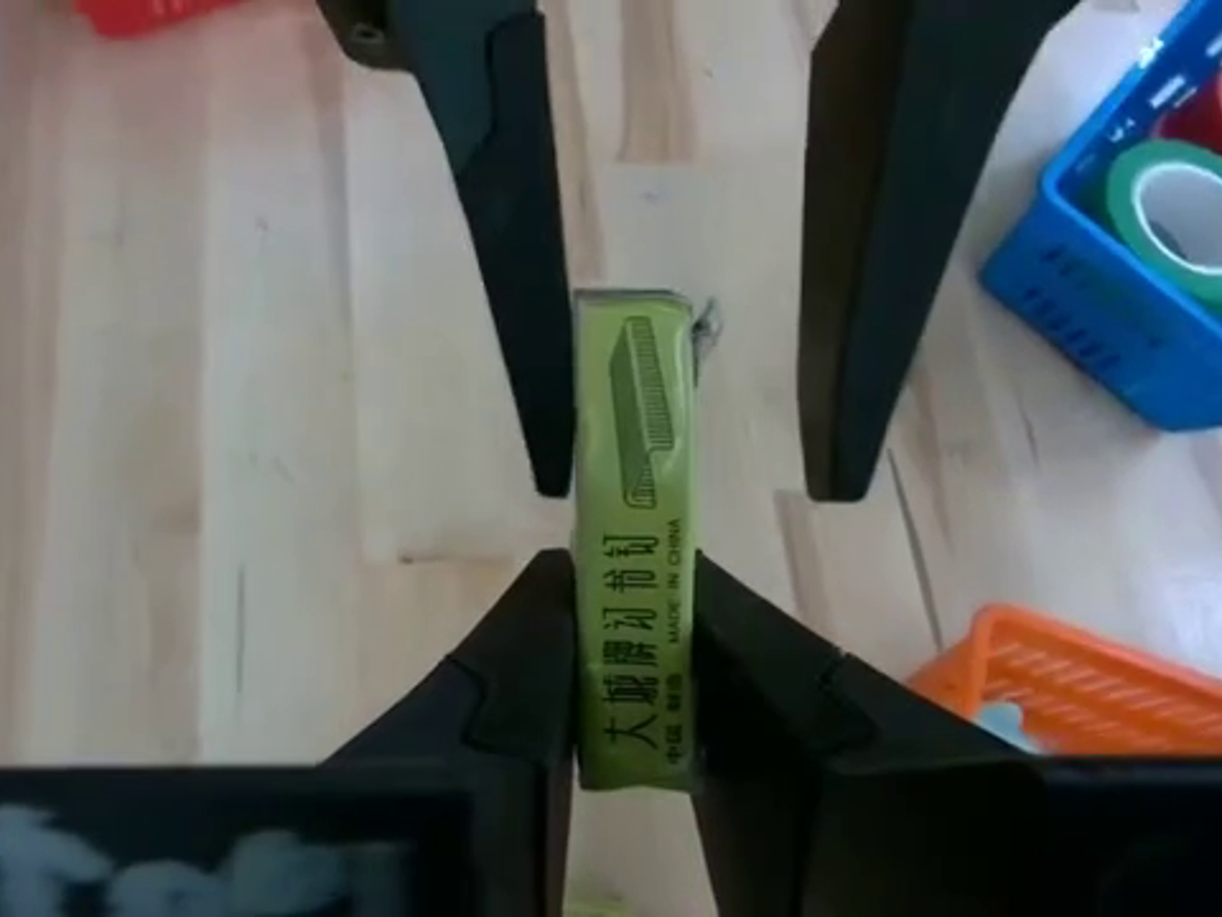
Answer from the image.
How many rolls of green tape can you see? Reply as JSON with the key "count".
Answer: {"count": 1}
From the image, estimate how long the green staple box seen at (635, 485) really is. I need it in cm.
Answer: 5.0cm
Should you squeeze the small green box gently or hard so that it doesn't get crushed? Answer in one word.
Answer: Gently
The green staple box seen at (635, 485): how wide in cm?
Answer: 1.2cm
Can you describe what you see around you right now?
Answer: I'm looking down at a pale wooden surface, with a small printed box held upright between dark gripper parts. To the right are a blue plastic basket holding some tape and, lower down, part of an orange plastic basket. A bit of something red shows at the top left edge.
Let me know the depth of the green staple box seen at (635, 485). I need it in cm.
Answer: 8.3cm
